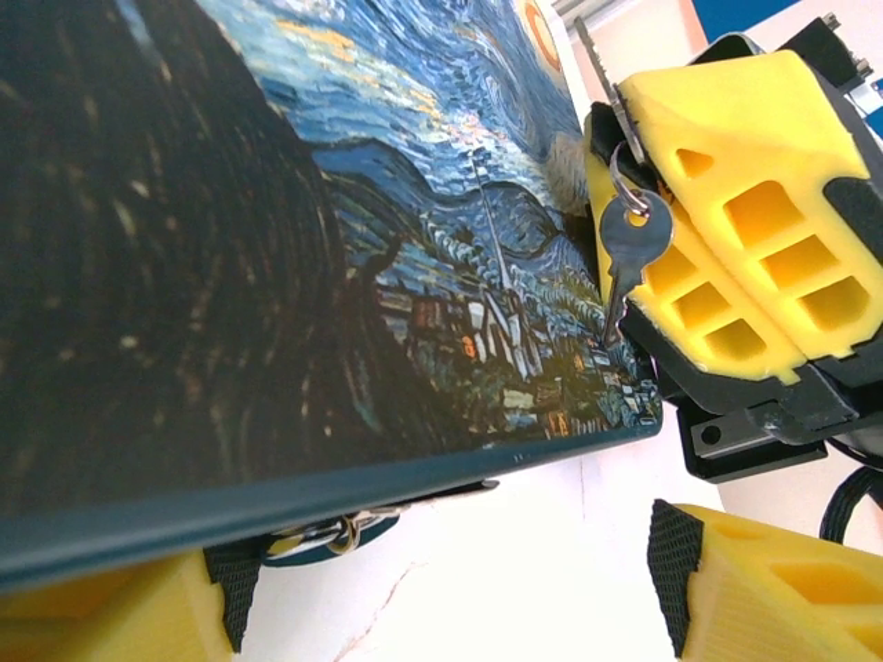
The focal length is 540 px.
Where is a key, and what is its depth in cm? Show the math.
Position in the image: (632, 244)
Edges: (604, 247), (667, 247)
Apparent size = 667 - 604 = 63 px
Actual size ≈ 1.1 cm
Distance = focal length × actual size / apparent size = 540 × 1.1 / 63 = 9.4 cm
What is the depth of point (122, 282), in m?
0.03
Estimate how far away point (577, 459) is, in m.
0.27
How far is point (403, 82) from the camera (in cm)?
7.1
